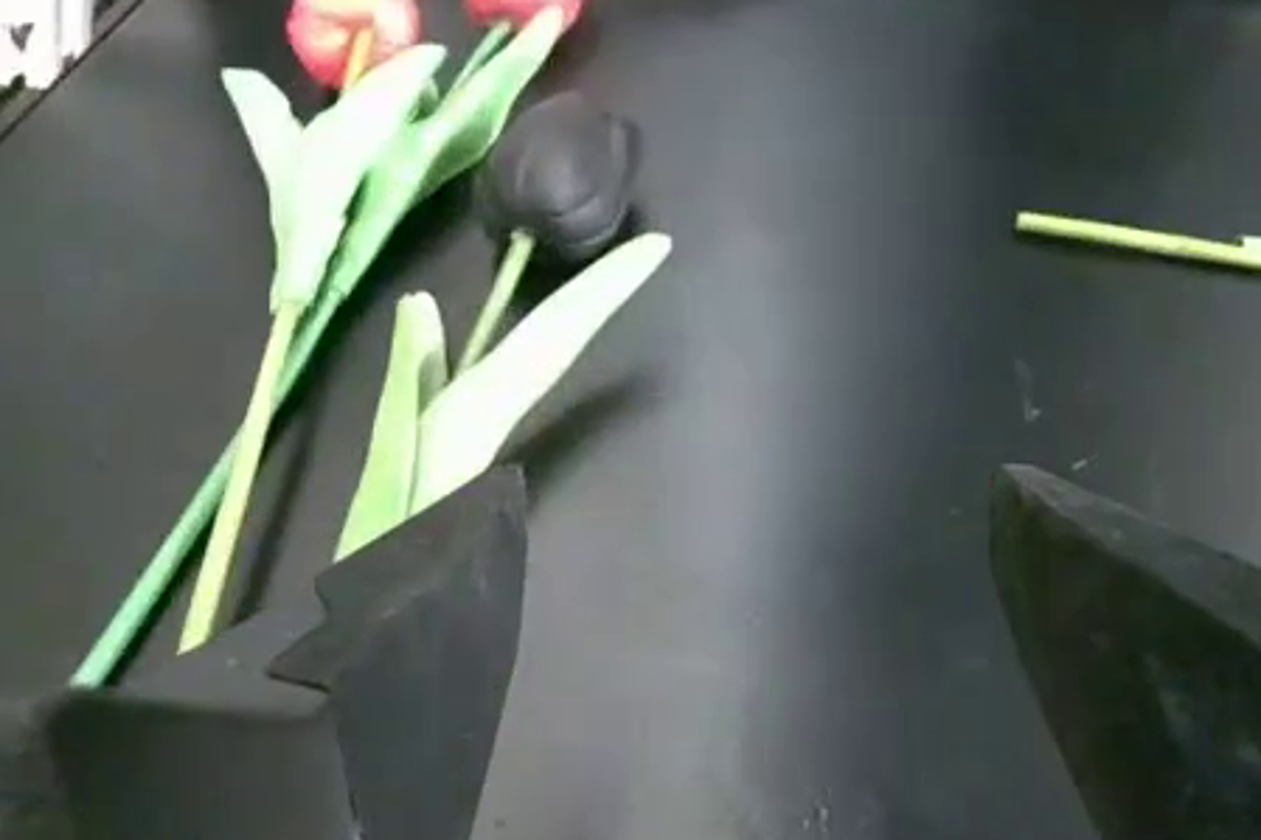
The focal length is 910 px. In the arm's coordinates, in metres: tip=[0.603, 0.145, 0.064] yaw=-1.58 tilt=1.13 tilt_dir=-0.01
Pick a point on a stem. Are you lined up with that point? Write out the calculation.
Stem: pixel (520, 245)
Spot straight below the gripper: (761, 676)
Error right in the image: about -0.047 m
Error up in the image: about 0.087 m
Image right, in the arm's axes = (cos(yaw), sin(yaw)) = (cos(-1.58), sin(-1.58)) = (-0.009, -1.000)
Image up, in the arm's axes = (-sin(yaw), cos(yaw)) = (1.000, -0.009)
Move = error right * image right + error up * image up = -0.047 * (-0.009, -1.000) + 0.087 * (1.000, -0.009) = (0.087, 0.046) m
Target = tip + move = (0.603, 0.145) + (0.087, 0.046) = (0.690, 0.191) m
Length of the move = sqrt(0.087^2 + 0.046^2) = 0.098 m
Lined up (within 0.02 m)? 0.098 >= 0.02, so no
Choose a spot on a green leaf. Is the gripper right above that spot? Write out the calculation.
Green leaf: pixel (495, 391)
Spot straight below the gripper: (761, 676)
Error right in the image: about -0.044 m
Error up in the image: about 0.042 m
Image right, in the arm's axes = (cos(yaw), sin(yaw)) = (cos(-1.58), sin(-1.58)) = (-0.009, -1.000)
Image up, in the arm's axes = (-sin(yaw), cos(yaw)) = (1.000, -0.009)
Move = error right * image right + error up * image up = -0.044 * (-0.009, -1.000) + 0.042 * (1.000, -0.009) = (0.042, 0.044) m
Target = tip + move = (0.603, 0.145) + (0.042, 0.044) = (0.645, 0.189) m
Length of the move = sqrt(0.042^2 + 0.044^2) = 0.061 m
Lined up (within 0.02 m)? 0.061 >= 0.02, so no
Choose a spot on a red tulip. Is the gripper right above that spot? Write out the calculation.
Red tulip: pixel (352, 1)
Spot straight below the gripper: (761, 676)
Error right in the image: about -0.093 m
Error up in the image: about 0.152 m
Image right, in the arm's axes = (cos(yaw), sin(yaw)) = (cos(-1.58), sin(-1.58)) = (-0.009, -1.000)
Image up, in the arm's axes = (-sin(yaw), cos(yaw)) = (1.000, -0.009)
Move = error right * image right + error up * image up = -0.093 * (-0.009, -1.000) + 0.152 * (1.000, -0.009) = (0.153, 0.092) m
Target = tip + move = (0.603, 0.145) + (0.153, 0.092) = (0.756, 0.237) m
Length of the move = sqrt(0.153^2 + 0.092^2) = 0.179 m
Lined up (within 0.02 m)? 0.179 >= 0.02, so no
